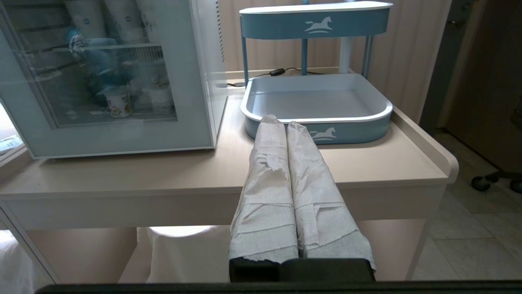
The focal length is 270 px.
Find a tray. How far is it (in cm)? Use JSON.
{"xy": [334, 103], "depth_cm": 74.9}
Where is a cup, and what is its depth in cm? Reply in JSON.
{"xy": [93, 25], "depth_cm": 58.7}
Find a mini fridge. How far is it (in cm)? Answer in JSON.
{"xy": [80, 98], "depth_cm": 52.6}
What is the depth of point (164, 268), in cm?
72.4
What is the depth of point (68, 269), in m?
0.649
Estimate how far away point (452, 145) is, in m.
2.043
